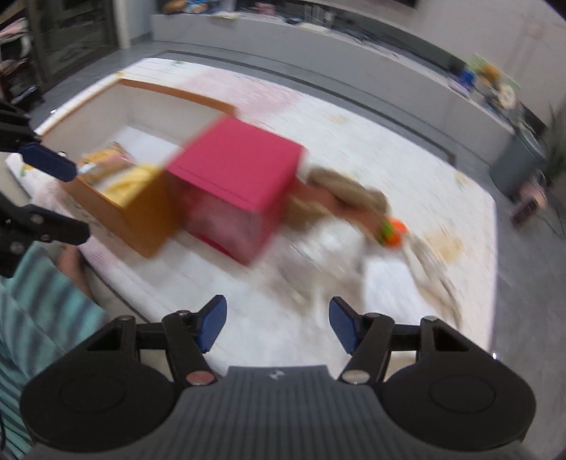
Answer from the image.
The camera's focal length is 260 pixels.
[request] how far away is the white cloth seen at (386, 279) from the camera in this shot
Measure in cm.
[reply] 26.3 centimetres
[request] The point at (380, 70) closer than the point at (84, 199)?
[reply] no
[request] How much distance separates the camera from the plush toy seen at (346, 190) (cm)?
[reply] 30.6 centimetres
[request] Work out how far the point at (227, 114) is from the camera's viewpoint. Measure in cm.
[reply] 32.8 centimetres
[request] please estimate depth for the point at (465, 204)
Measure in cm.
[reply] 44.4 centimetres
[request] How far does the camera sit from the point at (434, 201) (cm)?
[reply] 43.3 centimetres
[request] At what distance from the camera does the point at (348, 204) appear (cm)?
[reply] 30.9 centimetres
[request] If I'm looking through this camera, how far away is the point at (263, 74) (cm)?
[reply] 141.5 centimetres
